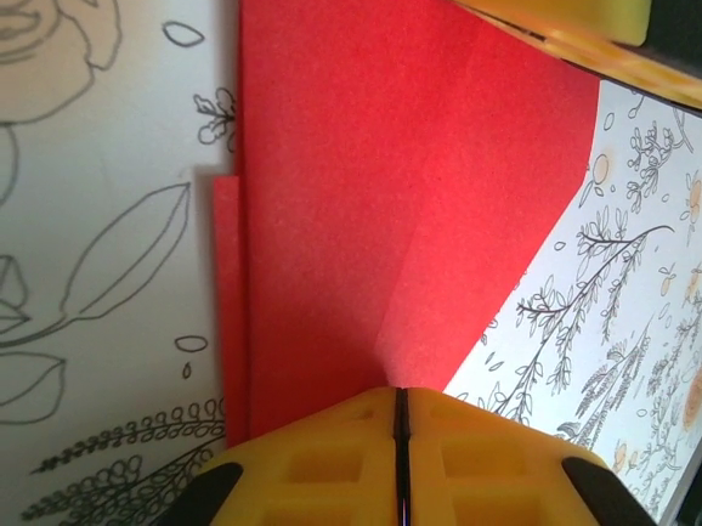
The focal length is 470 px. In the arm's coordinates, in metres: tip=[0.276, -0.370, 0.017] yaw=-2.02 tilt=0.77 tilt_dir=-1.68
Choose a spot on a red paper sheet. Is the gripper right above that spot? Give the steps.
Red paper sheet: at (417, 143)
Going straight down, the gripper lands at: (392, 402)
Gap right in the image ≈ 0.005 m
Gap up in the image ≈ 0.051 m
Image right, in the arm's axes = (cos(yaw), sin(yaw)) = (cos(-2.02), sin(-2.02)) = (-0.434, -0.901)
Image up, in the arm's axes = (-sin(yaw), cos(yaw)) = (0.901, -0.434)
Move = gap right · image right + gap up · image up = 0.005 · (-0.434, -0.901) + 0.051 · (0.901, -0.434) = (0.044, -0.027) m
Goal = tip + move = (0.276, -0.370) + (0.044, -0.027) = (0.320, -0.397) m
Distance to move = √(0.044² + (-0.027)²) = 0.052 m
Lined up (within 0.02 m)? 0.052 ≥ 0.02, so no
